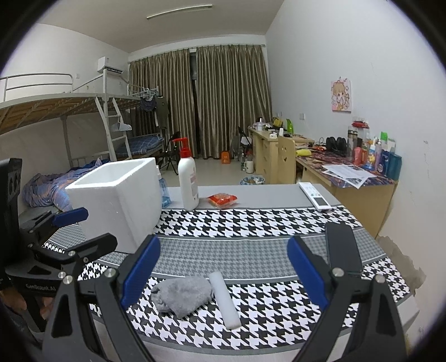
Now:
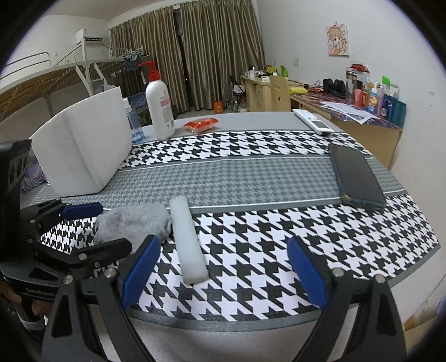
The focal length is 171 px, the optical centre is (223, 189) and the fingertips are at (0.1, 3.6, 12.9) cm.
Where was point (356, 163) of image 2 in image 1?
[345, 239]
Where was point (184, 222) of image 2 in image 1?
[222, 290]
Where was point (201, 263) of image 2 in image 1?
[236, 317]
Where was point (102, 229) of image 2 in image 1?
[165, 296]
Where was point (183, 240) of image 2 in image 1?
[223, 302]
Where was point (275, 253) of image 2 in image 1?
[281, 310]
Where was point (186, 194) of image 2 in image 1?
[219, 268]
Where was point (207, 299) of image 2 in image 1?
[240, 337]
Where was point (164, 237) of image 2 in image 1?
[208, 300]
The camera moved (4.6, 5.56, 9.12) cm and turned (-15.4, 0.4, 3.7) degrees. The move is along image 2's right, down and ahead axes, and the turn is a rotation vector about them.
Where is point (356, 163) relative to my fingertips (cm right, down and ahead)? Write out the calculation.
Same point in image 1: (345, 239)
Lens distortion: too large to triangulate
Estimated depth ~ 22.1 cm
Right of the camera ~ 22.4 cm
Down from the camera ~ -4.5 cm
Offset = (right, down, depth) - fingertips = (22.4, -4.5, 22.1) - (0.1, 3.6, 12.9) = (22.3, -8.1, 9.2) cm
Between the fingers? no
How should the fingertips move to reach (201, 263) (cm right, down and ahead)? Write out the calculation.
Same point in image 1: (236, 317)
Lens distortion: too large to triangulate
Estimated depth ~ 13.5 cm
Right of the camera ~ -1.8 cm
Down from the camera ~ 6.3 cm
Offset = (right, down, depth) - fingertips = (-1.8, 6.3, 13.5) - (0.1, 3.6, 12.9) = (-1.9, 2.7, 0.6) cm
Between the fingers? no
